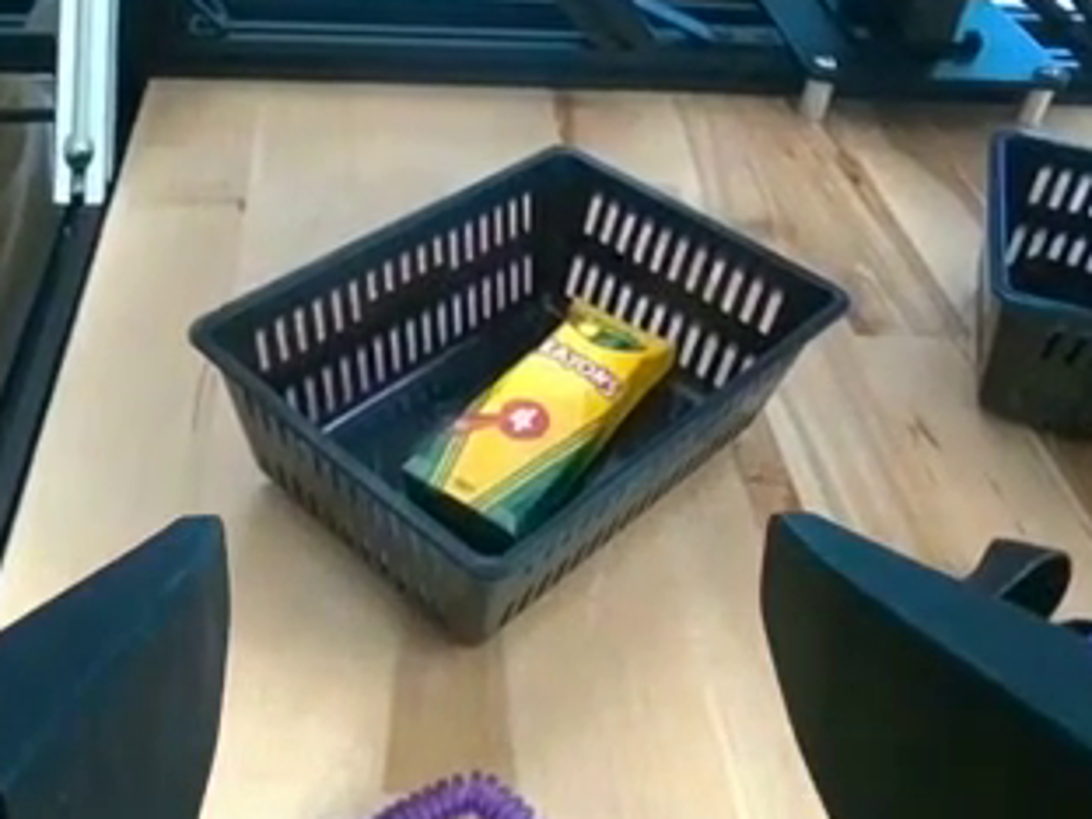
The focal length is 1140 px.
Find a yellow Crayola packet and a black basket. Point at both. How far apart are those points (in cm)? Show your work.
Yellow Crayola packet: at (495, 470), depth: about 32.0 cm
Black basket: at (362, 348), depth: about 34.4 cm
Offset across the image: about 5.2 cm
Depth offset = 34.4 - 32.0 = 2.4 cm
Distance = sqrt(offset across the image^2 + depth offset^2) = sqrt(5.2^2 + 2.4^2) = 5.7 cm
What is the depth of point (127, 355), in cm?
37.4
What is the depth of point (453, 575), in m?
0.268
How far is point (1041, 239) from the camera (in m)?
0.416
